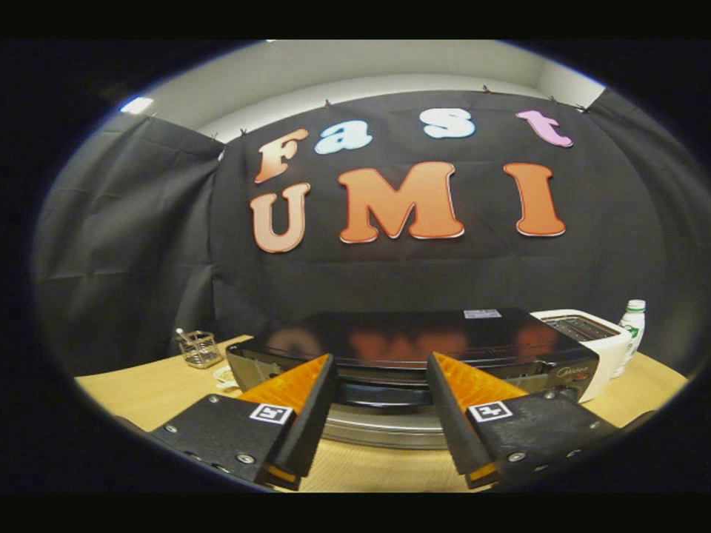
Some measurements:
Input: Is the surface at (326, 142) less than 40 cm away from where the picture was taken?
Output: nope
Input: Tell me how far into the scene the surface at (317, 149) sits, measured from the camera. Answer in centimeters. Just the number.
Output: 81
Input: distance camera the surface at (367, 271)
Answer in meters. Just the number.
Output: 0.77
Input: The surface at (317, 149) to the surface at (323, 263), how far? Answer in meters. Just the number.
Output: 0.61
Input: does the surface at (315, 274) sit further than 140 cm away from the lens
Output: nope
